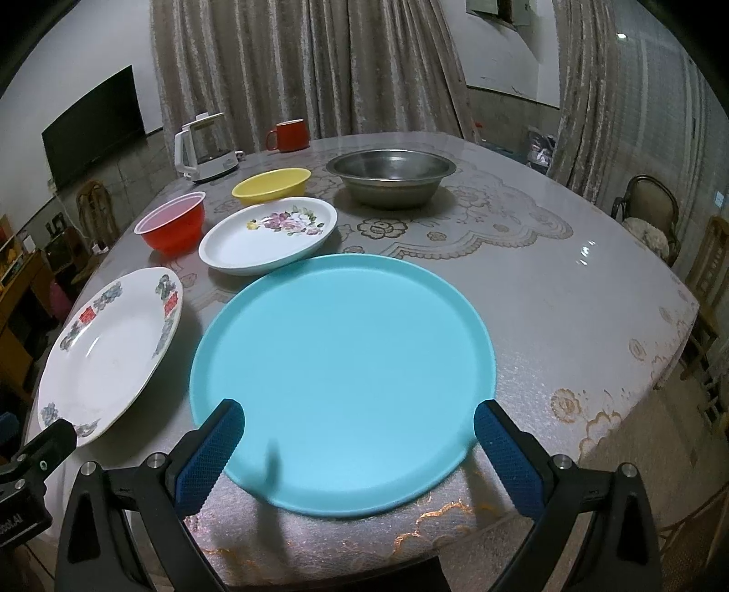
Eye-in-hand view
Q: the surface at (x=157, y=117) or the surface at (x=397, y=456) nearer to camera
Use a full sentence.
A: Of the surface at (x=157, y=117) and the surface at (x=397, y=456), the lower depth value goes to the surface at (x=397, y=456).
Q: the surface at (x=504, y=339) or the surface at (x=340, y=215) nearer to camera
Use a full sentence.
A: Of the surface at (x=504, y=339) and the surface at (x=340, y=215), the lower depth value goes to the surface at (x=504, y=339).
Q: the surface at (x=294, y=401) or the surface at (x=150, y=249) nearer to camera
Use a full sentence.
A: Of the surface at (x=294, y=401) and the surface at (x=150, y=249), the lower depth value goes to the surface at (x=294, y=401).
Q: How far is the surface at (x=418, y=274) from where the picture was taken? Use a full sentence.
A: Seen from the camera, the surface at (x=418, y=274) lies at a depth of 22.6 cm.
